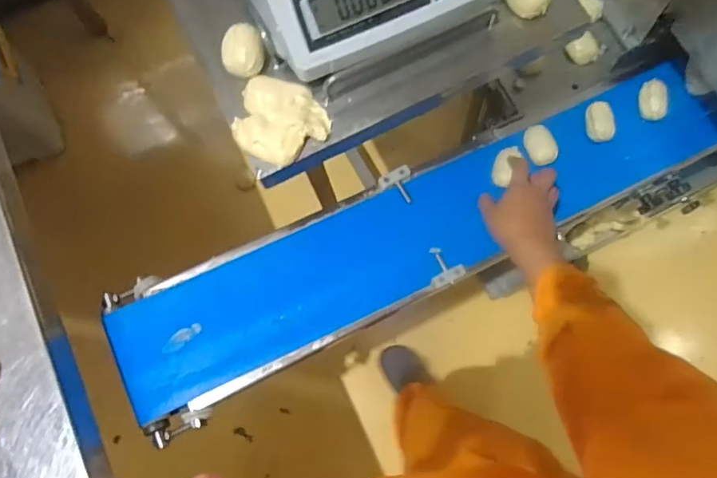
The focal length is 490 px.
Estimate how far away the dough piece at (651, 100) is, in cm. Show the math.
Opposite edges: (653, 79), (653, 121)
Physical span ~ 6.5 cm
Apparent span = 121 - 79 = 42 px
Distance from the camera = focal length * physical span / apparent span = 490 * 6.5 / 42 = 75.8 cm
